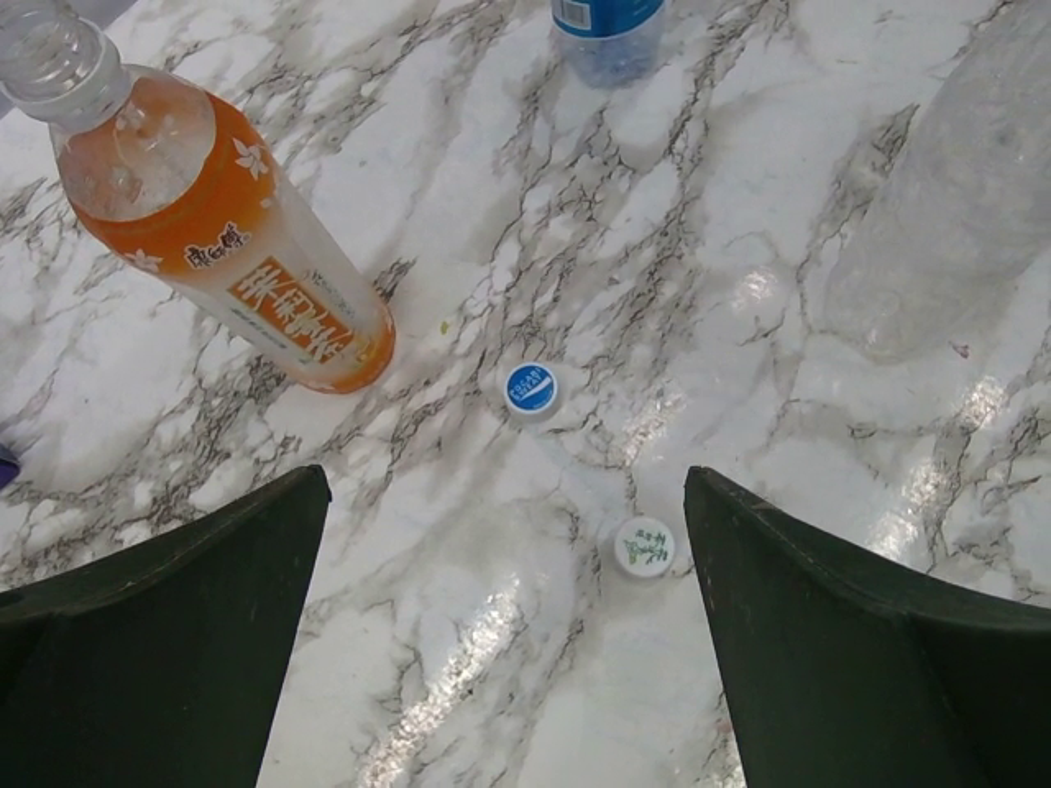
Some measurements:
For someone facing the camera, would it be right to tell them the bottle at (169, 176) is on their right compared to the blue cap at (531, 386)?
yes

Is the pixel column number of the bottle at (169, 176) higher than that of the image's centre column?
no

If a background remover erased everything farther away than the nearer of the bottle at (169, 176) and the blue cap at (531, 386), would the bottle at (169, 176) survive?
yes

